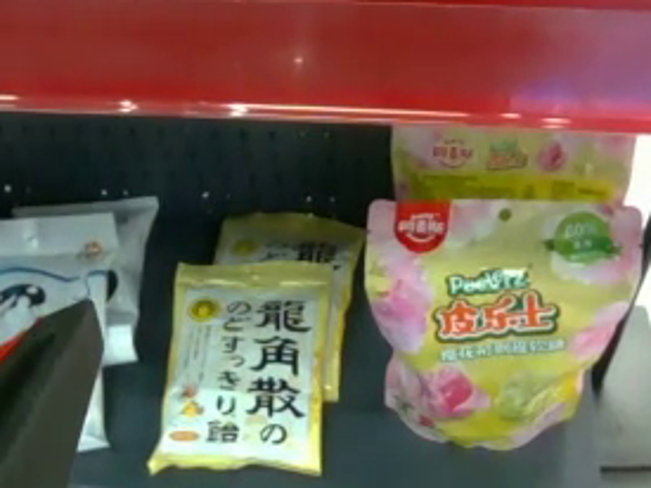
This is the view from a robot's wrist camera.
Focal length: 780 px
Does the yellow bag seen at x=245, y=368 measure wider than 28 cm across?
no

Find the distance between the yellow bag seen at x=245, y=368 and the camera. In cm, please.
62.4

